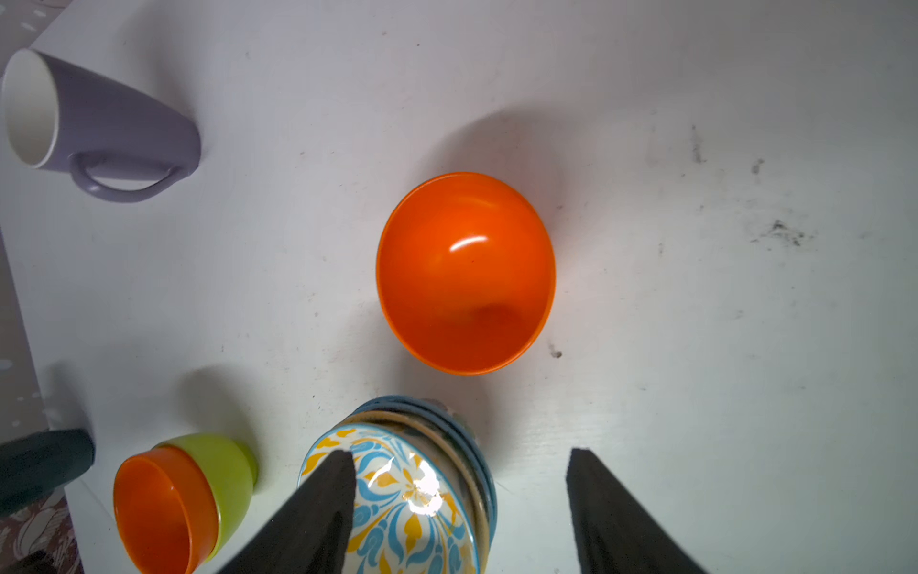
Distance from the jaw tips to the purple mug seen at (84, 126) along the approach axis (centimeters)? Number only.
20.2
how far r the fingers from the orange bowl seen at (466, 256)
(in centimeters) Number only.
15.6
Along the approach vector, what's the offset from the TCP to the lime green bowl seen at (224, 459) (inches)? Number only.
5.4
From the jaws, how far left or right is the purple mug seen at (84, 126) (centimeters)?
left: 28.6
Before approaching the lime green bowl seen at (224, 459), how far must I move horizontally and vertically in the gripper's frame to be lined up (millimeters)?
left: 222; down: 185
